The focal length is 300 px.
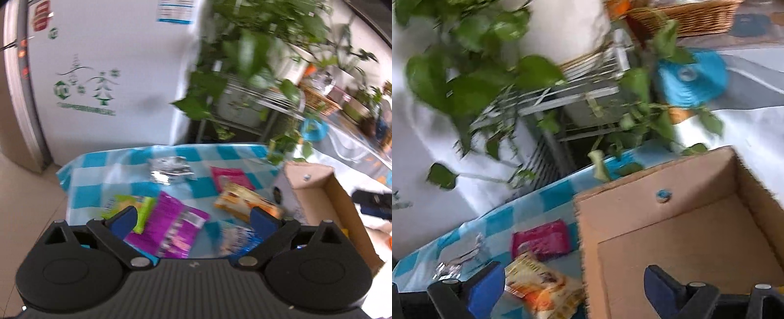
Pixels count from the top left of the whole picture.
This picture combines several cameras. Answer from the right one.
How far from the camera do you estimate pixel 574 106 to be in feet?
2.280

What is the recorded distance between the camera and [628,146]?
42.1 centimetres

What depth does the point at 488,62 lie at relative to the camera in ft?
1.136

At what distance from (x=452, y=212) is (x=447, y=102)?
27.7 centimetres

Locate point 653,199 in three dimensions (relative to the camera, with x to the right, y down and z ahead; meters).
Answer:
(0.075, 0.044, 0.333)

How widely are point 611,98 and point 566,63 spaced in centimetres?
8.0

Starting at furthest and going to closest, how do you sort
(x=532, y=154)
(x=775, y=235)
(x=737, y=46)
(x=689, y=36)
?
(x=532, y=154) > (x=689, y=36) > (x=737, y=46) > (x=775, y=235)

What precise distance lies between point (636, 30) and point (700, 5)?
11.9cm

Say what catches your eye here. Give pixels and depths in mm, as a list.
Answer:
- orange packet (543, 295): 274 mm
- pink packet (541, 237): 401 mm
- basket (697, 12): 411 mm

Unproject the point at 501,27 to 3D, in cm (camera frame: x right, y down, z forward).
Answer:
(-9.2, -14.5, 29.7)

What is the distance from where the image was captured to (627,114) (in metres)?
0.420

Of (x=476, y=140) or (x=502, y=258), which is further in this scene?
(x=476, y=140)

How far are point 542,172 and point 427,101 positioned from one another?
45.3 cm

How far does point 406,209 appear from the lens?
0.551m

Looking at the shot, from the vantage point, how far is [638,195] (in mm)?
329

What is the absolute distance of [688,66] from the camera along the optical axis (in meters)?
0.408

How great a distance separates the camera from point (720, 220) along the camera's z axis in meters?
0.319

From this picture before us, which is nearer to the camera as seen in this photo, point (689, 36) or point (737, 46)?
point (737, 46)
